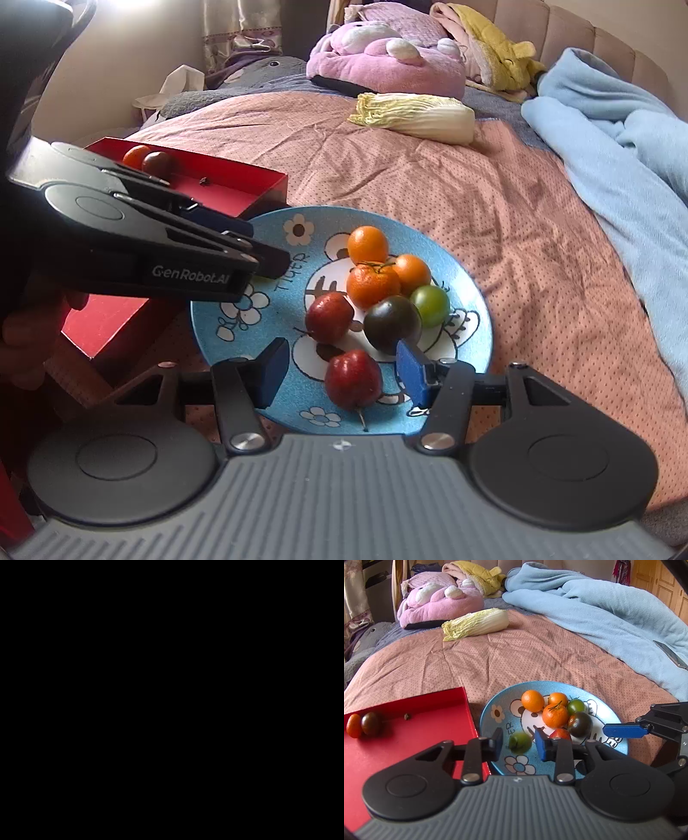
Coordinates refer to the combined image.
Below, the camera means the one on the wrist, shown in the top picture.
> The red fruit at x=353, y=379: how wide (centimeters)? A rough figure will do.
3 cm
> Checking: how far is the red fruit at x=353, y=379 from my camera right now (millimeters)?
162 mm
